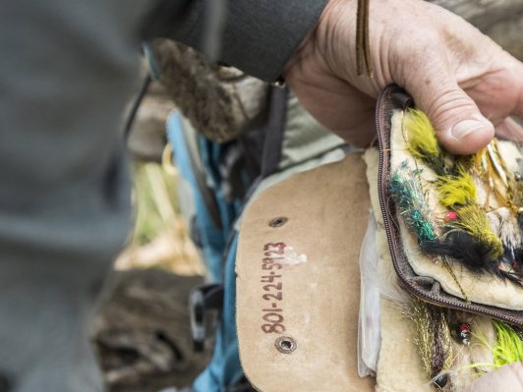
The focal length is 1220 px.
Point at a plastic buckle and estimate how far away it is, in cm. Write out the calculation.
Location: (202, 311)
Opposite edges: (195, 351), (208, 284)
Apparent size = sqrt((208 - 195)**2 + (351 - 284)**2) = 68 px
True size ~ 4.8 cm
Distance = focal length * true size / apparent size = 1220 * 4.8 / 68 = 86.1 cm
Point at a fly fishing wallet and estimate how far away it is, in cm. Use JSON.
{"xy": [510, 251], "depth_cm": 72.4}
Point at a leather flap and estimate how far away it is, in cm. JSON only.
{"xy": [305, 288], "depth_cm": 74.9}
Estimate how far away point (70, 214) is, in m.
0.476
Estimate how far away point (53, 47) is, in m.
0.452
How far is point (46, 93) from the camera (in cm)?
45.6
